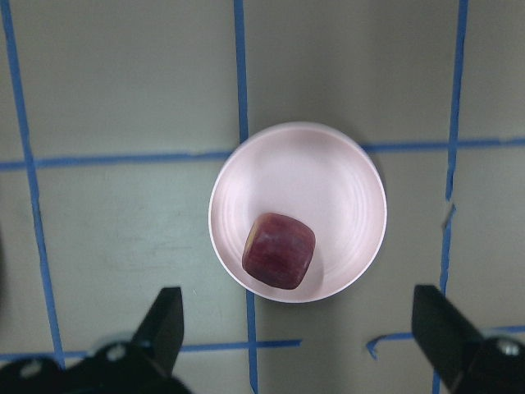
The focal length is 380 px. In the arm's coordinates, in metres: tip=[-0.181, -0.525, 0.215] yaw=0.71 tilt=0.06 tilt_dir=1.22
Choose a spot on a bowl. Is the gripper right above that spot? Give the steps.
Bowl: pixel (299, 170)
Spot straight below the gripper: (271, 185)
Gap right in the picture ≈ 0.033 m
Gap up in the picture ≈ 0.017 m
Picture right, in the arm's axes = (cos(yaw), sin(yaw)) = (cos(0.71), sin(0.71)) = (0.758, 0.652)
Picture up, in the arm's axes = (-sin(yaw), cos(yaw)) = (-0.652, 0.758)
Move = gap right · picture right + gap up · picture up = 0.033 · (0.758, 0.652) + 0.017 · (-0.652, 0.758) = (0.014, 0.034) m
New position = tip + move = (-0.181, -0.525) + (0.014, 0.034) = (-0.167, -0.491) m
Length of the move = √(0.014² + 0.034²) = 0.037 m
Lined up (within 0.02 m)? 0.037 ≥ 0.02, so no
